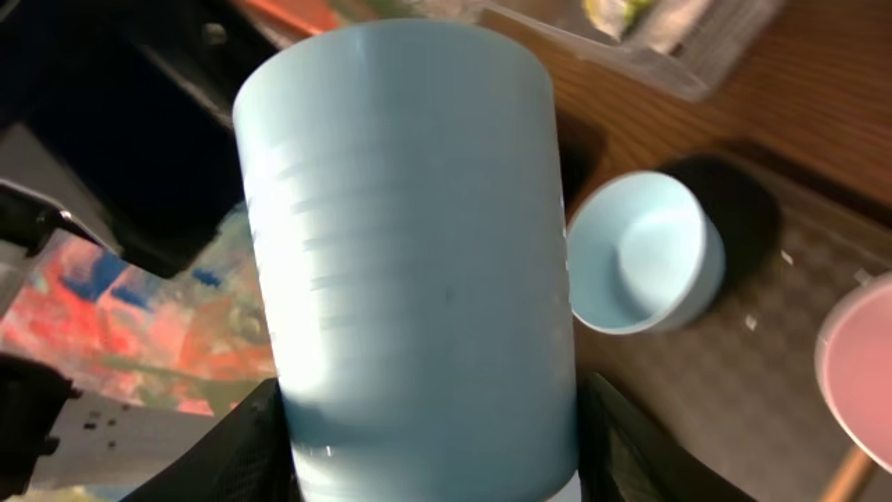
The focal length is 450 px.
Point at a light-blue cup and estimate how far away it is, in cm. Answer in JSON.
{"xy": [395, 117], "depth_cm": 7.2}
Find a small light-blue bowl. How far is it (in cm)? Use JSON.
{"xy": [646, 250], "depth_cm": 35.7}
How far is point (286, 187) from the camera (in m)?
0.077
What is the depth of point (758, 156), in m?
0.308
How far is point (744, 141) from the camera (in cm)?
32.0
